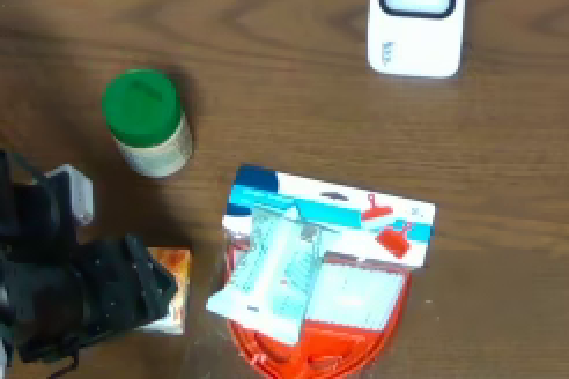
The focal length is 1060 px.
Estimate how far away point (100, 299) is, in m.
0.754
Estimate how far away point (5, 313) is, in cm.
60.6
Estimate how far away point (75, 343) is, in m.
0.763
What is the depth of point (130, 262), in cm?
77.5
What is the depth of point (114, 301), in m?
0.750
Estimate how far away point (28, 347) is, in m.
0.778
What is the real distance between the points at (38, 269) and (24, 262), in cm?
1.4
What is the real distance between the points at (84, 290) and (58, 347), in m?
0.055
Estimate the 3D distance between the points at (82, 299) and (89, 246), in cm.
4.2
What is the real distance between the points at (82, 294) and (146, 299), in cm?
4.7
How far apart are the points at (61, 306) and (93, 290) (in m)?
0.040
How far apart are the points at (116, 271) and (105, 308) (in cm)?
2.8
